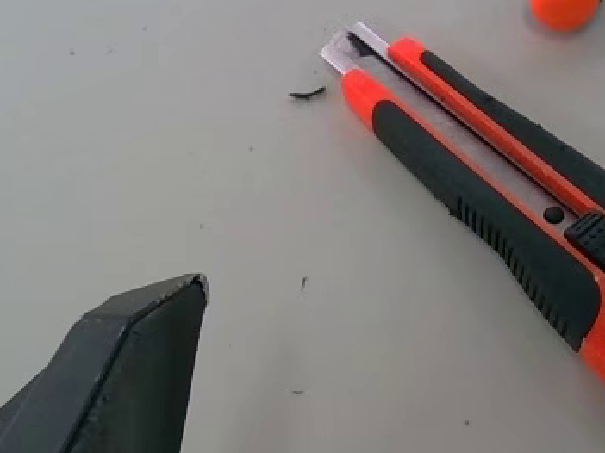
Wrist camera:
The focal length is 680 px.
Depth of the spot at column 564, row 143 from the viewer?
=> 17.4 cm.
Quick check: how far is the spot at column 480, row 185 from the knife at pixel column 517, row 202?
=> 1.1 cm.
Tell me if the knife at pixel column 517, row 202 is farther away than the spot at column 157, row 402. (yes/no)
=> Yes.
